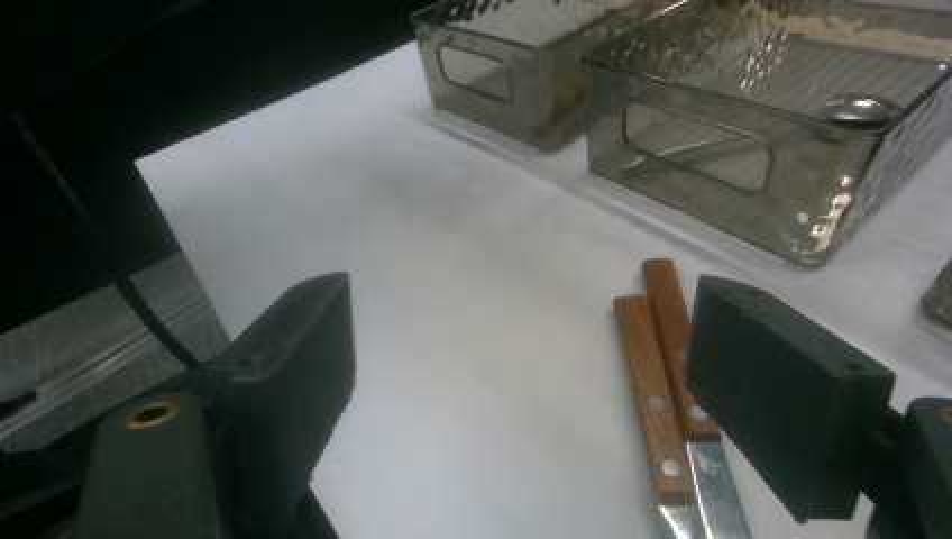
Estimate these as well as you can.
how wide is the handle @ (632, 308), more than 1.2 inches? Format: JSON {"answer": false}
Distance from camera: which is greater, the metal spoon @ (854, 108) or the handle @ (632, 308)? Format: JSON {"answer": "metal spoon"}
Determine the distance from the handle @ (632, 308) to the metal spoon @ (854, 108). (in inches) Round it. Format: JSON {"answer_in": 9}
